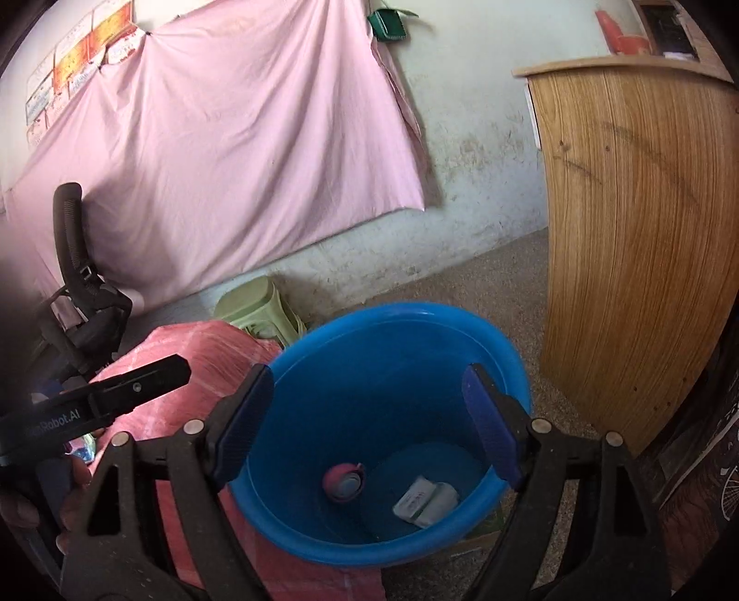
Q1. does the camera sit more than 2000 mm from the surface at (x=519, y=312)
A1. no

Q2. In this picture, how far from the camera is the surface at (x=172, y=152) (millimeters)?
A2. I'd say 745 mm.

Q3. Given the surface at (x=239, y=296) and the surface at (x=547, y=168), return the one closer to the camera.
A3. The surface at (x=547, y=168) is closer.

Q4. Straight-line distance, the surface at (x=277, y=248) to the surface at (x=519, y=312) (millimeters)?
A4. About 890 mm apart.

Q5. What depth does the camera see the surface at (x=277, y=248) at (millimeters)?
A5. Depth: 988 mm.

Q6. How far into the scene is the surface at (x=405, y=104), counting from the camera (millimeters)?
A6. It's 830 mm away.

